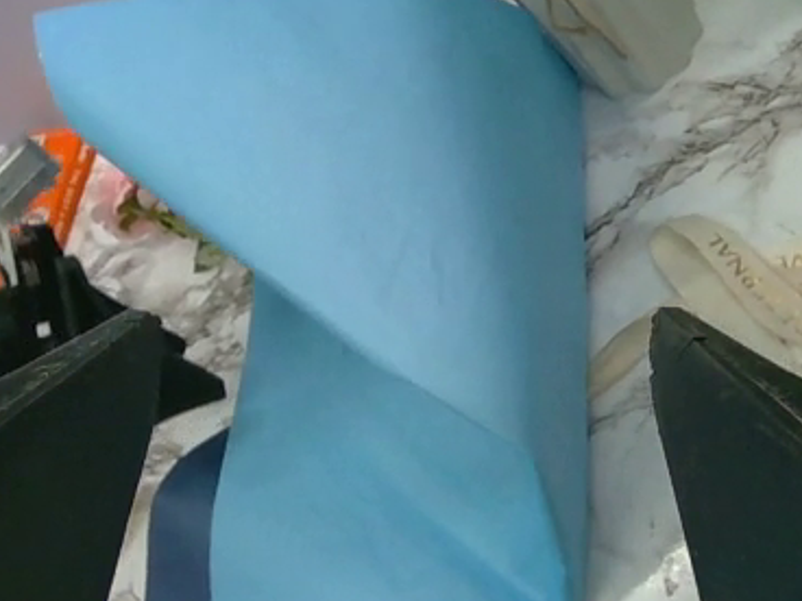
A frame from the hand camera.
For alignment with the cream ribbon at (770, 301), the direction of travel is right.
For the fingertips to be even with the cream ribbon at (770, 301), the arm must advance 6.6 in.
